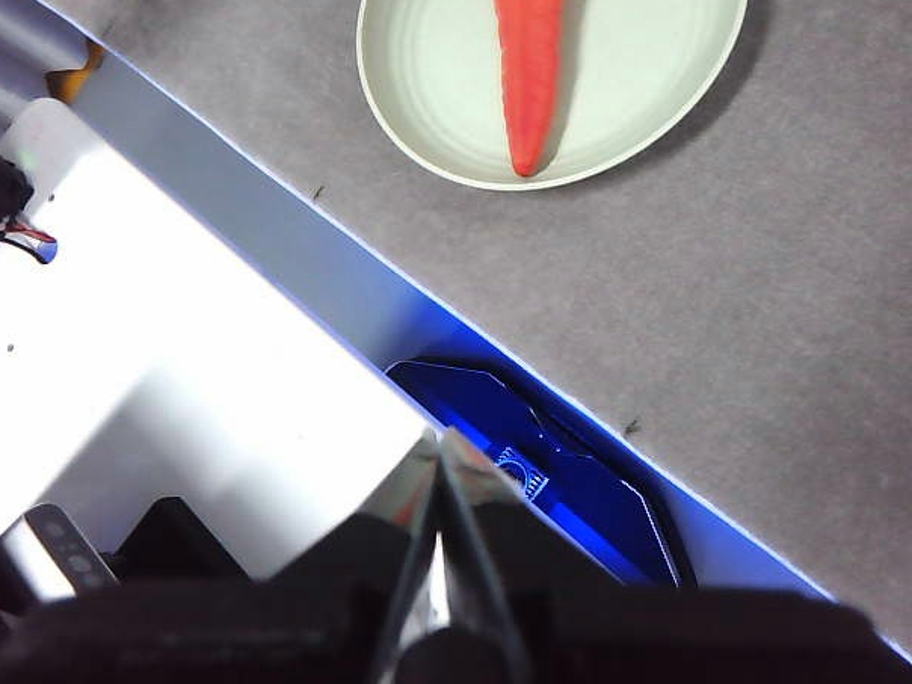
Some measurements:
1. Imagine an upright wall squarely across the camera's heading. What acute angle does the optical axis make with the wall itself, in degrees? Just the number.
20
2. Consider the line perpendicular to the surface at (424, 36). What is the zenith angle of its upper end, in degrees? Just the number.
15
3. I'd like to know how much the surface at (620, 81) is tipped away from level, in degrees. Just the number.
6
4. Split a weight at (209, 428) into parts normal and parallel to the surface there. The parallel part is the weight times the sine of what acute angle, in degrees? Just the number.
0
